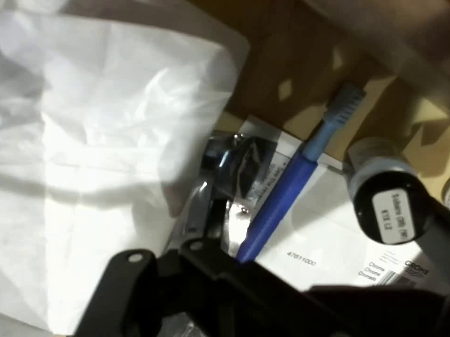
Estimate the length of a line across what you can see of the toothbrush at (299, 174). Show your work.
Real size: about 1.3 cm
Opposite edges: (286, 166), (308, 180)
Size in the image = sqrt((308 - 286)^2 + (180 - 166)^2) = 26 px
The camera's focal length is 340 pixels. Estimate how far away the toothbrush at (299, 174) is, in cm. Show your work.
Distance from the camera = focal length * real size / size in the image = 340 * 1.3 / 26 = 17.0 cm
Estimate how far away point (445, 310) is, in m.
0.076
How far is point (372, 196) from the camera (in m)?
0.142
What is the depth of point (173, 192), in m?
0.131
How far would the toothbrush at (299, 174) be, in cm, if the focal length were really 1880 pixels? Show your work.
Distance from the camera = focal length * real size / size in the image = 1880 * 1.3 / 26 = 94.0 cm
